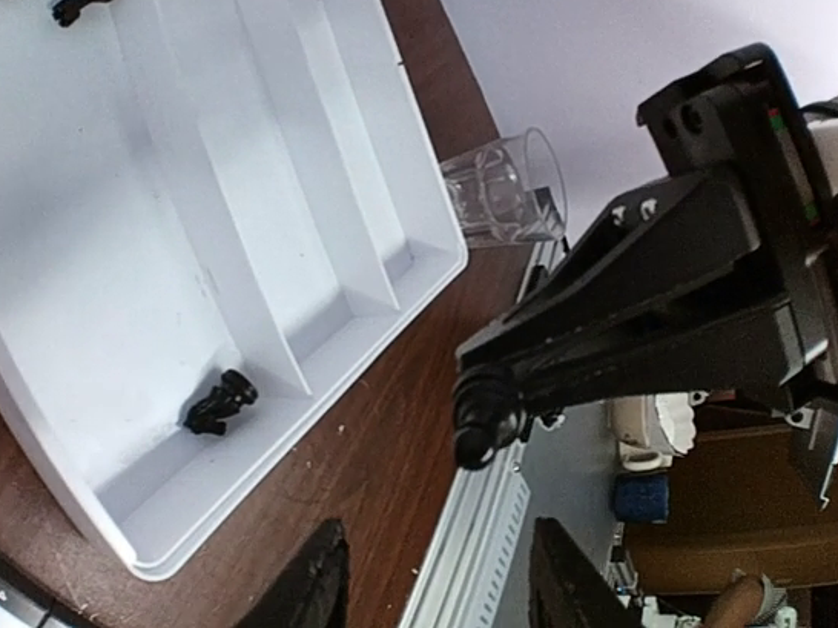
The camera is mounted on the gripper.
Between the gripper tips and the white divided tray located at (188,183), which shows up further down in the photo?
the gripper tips
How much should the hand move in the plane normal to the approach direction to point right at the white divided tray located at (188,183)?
left by 101 mm, up by 42 mm
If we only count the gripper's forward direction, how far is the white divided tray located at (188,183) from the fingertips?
about 123 mm
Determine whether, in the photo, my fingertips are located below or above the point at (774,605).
above
